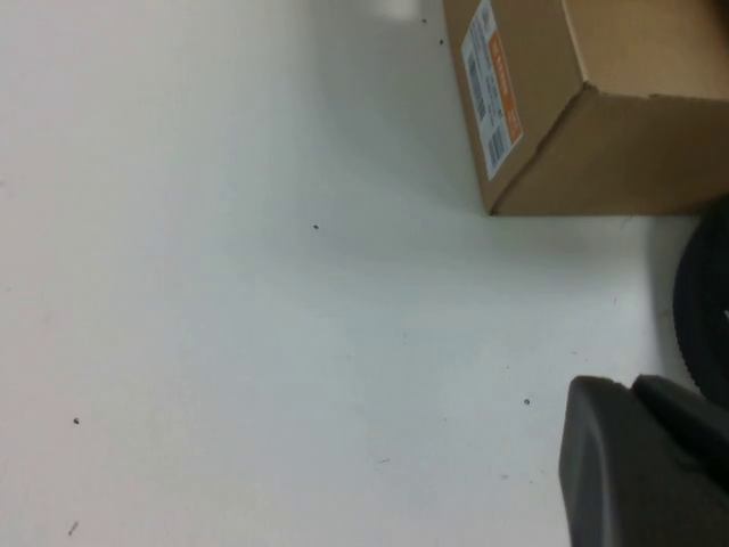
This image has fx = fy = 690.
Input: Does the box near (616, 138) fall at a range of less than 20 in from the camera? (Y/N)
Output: Y
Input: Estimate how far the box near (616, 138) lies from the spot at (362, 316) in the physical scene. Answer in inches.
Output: 6.6 in
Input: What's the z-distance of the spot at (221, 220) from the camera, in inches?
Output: 15.9 in
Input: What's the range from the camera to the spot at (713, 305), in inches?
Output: 16.9 in
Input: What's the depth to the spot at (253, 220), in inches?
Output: 16.0 in
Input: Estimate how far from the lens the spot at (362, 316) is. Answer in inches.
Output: 15.6 in
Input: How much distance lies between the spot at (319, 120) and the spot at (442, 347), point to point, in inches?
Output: 6.6 in
